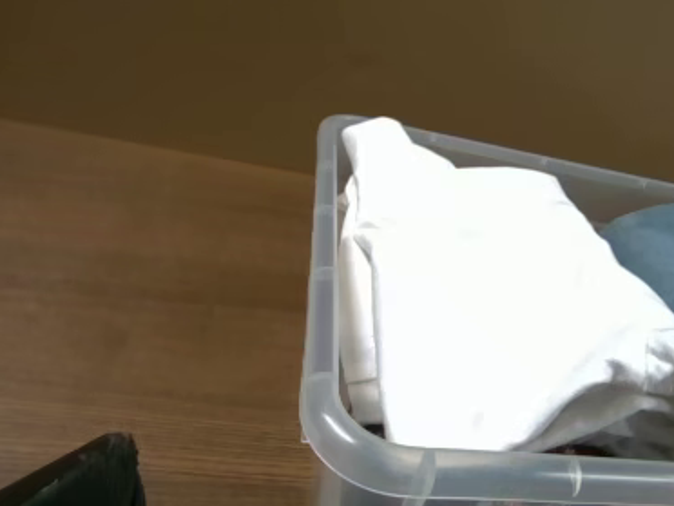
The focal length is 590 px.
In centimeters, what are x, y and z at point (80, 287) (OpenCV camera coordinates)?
(-16.1, 2.2, 40.3)

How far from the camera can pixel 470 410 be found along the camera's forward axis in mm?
191

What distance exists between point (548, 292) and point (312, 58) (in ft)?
1.271

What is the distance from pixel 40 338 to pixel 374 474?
272 millimetres

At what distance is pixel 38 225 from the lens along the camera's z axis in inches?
18.01

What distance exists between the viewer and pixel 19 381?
1.079ft

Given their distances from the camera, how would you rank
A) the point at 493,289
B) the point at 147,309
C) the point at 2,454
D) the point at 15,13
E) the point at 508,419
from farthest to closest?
the point at 15,13
the point at 147,309
the point at 2,454
the point at 493,289
the point at 508,419

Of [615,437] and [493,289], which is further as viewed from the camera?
[493,289]

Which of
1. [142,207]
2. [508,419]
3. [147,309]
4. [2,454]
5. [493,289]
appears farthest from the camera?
[142,207]

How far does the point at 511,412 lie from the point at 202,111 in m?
0.481

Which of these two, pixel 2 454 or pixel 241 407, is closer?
pixel 2 454

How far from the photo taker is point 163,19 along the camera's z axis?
0.546 meters

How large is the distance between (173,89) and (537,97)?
1.156ft

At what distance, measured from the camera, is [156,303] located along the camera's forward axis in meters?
0.402

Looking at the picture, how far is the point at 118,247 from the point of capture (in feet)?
1.481

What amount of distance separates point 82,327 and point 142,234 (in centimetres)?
11.5

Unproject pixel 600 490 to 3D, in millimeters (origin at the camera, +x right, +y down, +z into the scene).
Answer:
(74, 67, 155)

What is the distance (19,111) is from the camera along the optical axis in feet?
1.954

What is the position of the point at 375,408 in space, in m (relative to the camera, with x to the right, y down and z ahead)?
(0.015, 0.056, 0.213)

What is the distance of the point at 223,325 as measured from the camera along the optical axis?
1.284ft

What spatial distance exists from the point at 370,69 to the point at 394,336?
403 mm

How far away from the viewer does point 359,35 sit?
21.49 inches

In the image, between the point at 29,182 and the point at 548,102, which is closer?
the point at 29,182
